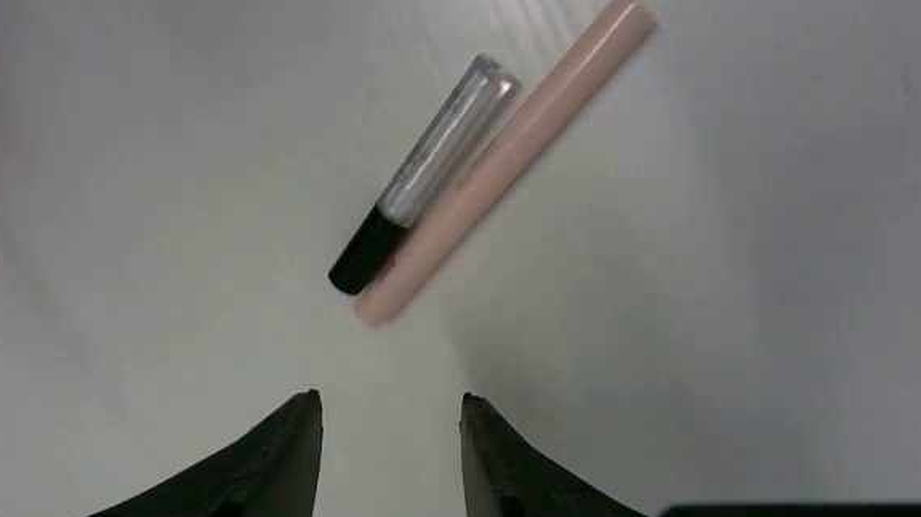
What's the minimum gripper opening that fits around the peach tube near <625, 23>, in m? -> 0.013 m.
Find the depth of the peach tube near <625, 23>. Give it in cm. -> 17.1 cm.
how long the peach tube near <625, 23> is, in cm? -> 13.4 cm.
